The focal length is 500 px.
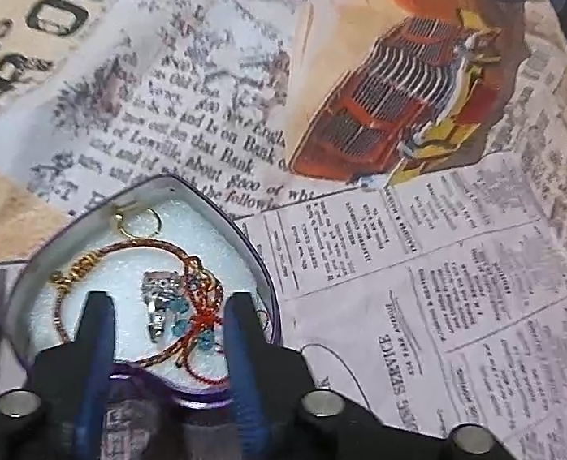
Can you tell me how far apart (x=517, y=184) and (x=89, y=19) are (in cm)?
26.7

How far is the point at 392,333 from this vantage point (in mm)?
203

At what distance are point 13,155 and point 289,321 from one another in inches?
5.97

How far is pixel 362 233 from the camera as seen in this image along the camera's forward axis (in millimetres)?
231

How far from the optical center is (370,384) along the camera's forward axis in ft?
0.622

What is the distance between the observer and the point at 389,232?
0.232m

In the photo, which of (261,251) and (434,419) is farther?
(261,251)

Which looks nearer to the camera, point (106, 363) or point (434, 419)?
point (106, 363)

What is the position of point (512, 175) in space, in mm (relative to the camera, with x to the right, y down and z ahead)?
(132, -27, 262)

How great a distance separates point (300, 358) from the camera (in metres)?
0.101

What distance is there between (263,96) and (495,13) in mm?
294

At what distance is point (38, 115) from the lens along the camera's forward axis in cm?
22.1

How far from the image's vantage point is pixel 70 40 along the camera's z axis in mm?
257

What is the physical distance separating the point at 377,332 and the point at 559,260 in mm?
113

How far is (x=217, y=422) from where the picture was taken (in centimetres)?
17.6

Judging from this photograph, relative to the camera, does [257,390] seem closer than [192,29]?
Yes

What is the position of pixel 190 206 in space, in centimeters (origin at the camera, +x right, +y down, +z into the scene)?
(-3.8, -1.0, 20.2)

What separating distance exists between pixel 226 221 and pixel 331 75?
12.7 cm

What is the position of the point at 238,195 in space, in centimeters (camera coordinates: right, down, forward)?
(-2.2, -1.7, 24.2)

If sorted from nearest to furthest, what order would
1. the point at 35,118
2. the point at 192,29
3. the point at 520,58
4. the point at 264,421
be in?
the point at 264,421 → the point at 35,118 → the point at 192,29 → the point at 520,58

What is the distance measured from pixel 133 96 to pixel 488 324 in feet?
0.687

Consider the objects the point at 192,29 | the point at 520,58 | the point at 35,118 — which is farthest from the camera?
the point at 520,58

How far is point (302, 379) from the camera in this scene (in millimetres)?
94
